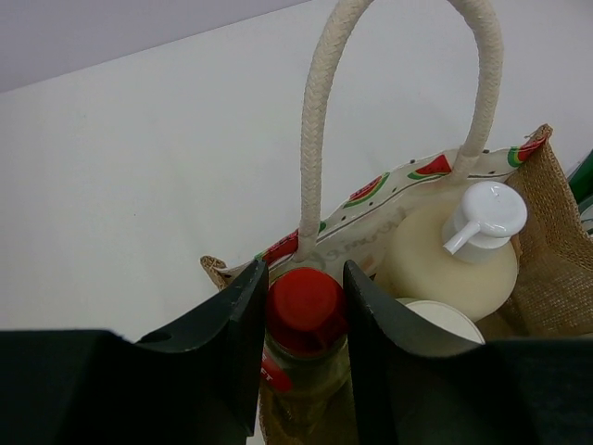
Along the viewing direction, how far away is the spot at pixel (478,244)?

17.6 centimetres or so.

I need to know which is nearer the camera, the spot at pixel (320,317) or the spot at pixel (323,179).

The spot at pixel (320,317) is in front.

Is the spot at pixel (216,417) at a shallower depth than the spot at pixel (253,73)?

yes

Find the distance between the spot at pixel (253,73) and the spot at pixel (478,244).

Straight line: 38.6 centimetres.

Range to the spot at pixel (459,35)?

Maybe 49.5 centimetres.

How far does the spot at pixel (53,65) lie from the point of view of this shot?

It's 46.3 centimetres away.

